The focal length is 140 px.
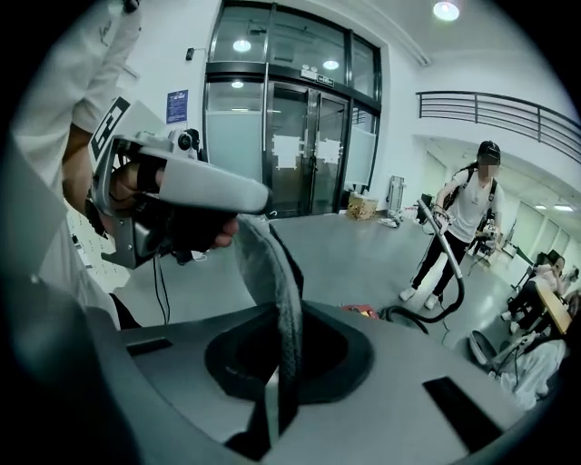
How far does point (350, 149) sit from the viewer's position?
8.438ft

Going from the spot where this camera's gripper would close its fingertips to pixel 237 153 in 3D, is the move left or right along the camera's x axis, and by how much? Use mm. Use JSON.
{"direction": "left", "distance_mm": 898}

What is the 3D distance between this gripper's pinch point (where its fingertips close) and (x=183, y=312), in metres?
1.402

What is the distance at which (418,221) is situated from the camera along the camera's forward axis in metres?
3.252

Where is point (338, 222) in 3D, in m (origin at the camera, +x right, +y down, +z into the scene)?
(0.929, -0.209, 2.742)

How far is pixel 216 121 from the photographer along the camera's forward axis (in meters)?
1.607

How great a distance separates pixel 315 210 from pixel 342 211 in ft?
2.505

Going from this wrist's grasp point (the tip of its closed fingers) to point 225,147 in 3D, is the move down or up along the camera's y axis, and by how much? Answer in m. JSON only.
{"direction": "up", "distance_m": 1.419}

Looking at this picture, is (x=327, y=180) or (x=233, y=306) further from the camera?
(x=327, y=180)

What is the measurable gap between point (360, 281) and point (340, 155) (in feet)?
8.132

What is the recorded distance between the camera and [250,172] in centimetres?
219.3

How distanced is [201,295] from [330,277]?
4.395ft

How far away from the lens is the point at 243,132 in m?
1.837

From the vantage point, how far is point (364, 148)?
2.655m

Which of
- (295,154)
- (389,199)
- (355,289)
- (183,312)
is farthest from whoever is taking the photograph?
(389,199)

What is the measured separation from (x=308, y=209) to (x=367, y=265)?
1.712 metres

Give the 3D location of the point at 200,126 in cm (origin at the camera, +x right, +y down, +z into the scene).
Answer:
(-132.0, -151.7, 144.3)

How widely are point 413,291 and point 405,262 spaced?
0.617 m

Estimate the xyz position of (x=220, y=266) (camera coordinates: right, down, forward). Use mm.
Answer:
(-850, 391, 1474)

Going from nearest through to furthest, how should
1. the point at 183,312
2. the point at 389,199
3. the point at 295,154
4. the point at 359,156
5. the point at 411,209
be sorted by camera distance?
the point at 183,312 < the point at 295,154 < the point at 359,156 < the point at 389,199 < the point at 411,209

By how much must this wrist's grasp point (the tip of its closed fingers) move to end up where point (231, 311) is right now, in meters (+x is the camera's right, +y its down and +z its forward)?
(-0.511, 0.610, 0.917)

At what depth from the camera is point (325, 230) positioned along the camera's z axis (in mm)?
2443

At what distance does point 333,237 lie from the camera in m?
2.230

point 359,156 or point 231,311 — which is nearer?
point 231,311

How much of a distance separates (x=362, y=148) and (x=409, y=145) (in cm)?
167.4

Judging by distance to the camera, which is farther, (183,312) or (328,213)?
(328,213)

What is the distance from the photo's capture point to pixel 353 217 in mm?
3023
